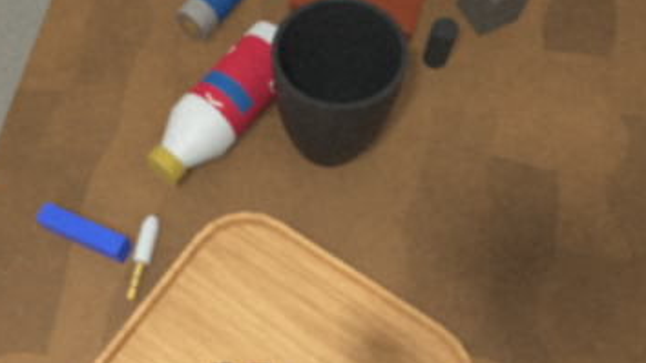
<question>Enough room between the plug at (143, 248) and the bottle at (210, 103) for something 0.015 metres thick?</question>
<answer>Yes</answer>
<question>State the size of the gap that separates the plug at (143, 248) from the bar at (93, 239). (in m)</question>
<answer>About 0.005 metres</answer>
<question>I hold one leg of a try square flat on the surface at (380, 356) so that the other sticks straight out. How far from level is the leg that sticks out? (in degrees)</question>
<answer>About 90°</answer>
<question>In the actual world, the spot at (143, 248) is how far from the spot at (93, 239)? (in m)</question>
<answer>About 0.036 metres</answer>
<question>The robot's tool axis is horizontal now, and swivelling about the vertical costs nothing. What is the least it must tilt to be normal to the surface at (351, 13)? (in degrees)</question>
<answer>About 1°</answer>
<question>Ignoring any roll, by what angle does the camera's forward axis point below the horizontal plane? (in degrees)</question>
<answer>About 63°</answer>
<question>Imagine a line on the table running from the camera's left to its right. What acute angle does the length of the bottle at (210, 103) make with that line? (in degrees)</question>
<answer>About 53°</answer>
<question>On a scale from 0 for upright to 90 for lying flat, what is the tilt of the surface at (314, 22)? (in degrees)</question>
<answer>About 1°</answer>
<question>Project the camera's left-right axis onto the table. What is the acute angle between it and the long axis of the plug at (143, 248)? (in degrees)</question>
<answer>About 81°</answer>
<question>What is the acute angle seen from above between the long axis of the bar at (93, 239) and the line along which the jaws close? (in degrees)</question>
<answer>About 24°</answer>
